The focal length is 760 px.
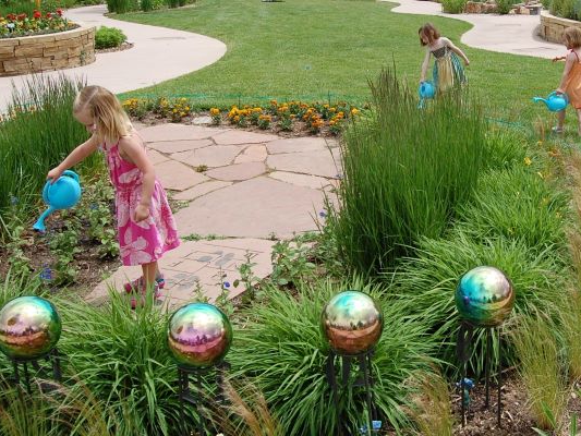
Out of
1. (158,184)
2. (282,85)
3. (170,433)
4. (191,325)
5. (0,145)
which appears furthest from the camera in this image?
(282,85)

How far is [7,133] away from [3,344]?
305cm

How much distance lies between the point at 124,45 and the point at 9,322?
46.3 ft

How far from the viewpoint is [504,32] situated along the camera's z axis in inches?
694

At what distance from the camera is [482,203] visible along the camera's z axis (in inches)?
160

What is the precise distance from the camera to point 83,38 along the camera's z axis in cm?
1352

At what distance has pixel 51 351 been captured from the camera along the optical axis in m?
2.61

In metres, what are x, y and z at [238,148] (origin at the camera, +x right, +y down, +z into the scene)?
(-0.47, -0.63, 6.86)

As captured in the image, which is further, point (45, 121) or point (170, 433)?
point (45, 121)

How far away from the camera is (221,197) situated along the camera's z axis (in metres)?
5.55

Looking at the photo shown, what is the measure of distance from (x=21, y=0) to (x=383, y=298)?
15748mm

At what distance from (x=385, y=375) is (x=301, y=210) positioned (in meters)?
2.41

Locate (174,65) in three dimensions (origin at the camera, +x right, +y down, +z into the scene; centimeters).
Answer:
(-195, -256, 1276)

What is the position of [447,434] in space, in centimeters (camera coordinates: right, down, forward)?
(51, 70, 246)

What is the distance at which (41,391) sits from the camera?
270 centimetres

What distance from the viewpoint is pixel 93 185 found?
18.2ft

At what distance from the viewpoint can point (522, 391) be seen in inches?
118

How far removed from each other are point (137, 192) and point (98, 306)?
0.62m

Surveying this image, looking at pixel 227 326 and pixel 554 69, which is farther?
pixel 554 69

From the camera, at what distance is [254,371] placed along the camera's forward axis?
287 centimetres

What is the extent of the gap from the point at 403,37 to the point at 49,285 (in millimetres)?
13172

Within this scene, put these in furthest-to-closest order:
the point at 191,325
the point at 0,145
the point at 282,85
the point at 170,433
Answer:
the point at 282,85 → the point at 0,145 → the point at 170,433 → the point at 191,325
